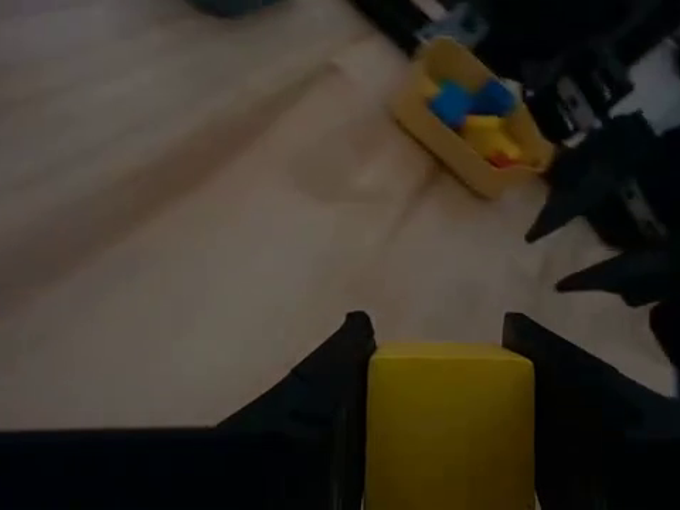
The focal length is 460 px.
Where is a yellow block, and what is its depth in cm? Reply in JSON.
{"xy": [449, 390], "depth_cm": 8.3}
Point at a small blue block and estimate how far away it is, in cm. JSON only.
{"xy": [493, 98], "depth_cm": 43.9}
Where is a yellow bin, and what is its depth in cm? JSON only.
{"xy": [444, 61], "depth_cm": 45.7}
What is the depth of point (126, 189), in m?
0.25
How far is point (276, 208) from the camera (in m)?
0.30
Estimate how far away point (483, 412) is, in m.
0.08
